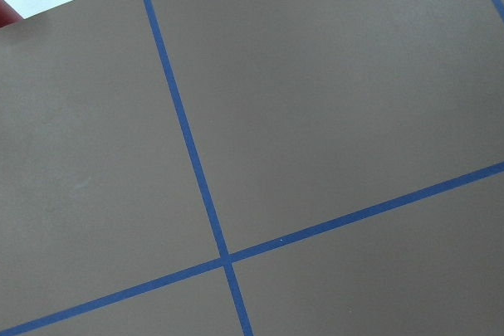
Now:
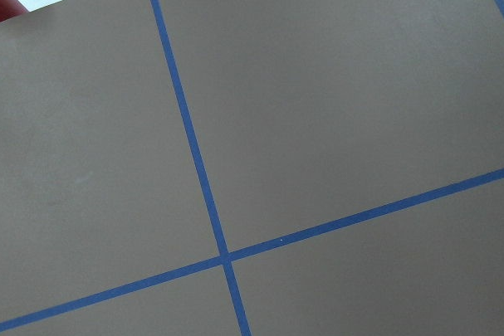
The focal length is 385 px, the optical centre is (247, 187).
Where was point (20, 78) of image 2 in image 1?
[16, 85]
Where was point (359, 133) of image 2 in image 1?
[356, 131]
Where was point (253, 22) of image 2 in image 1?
[247, 23]
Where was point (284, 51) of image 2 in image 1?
[279, 51]
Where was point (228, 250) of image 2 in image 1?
[228, 251]
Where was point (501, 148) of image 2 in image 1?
[499, 142]
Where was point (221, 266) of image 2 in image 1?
[222, 268]
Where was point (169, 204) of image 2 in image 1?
[169, 207]
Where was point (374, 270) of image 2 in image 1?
[374, 268]
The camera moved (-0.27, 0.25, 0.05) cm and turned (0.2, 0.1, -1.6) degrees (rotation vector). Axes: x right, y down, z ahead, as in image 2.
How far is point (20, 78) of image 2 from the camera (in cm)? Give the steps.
Same point in image 1: (16, 85)
Lens distortion: small
Without the rotation = (16, 85) rotated by (-0.2, -0.1, 1.6) degrees = (18, 80)
Disparity in x = 18 - 20 = -2 px, too small to triangulate
Depth: about 50.6 cm
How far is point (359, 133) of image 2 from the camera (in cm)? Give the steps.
Same point in image 1: (356, 131)
Lens distortion: small
Without the rotation = (356, 131) rotated by (-0.2, -0.1, 1.6) degrees = (357, 135)
Disparity in x = 357 - 359 = -2 px, too small to triangulate
Depth: about 44.5 cm
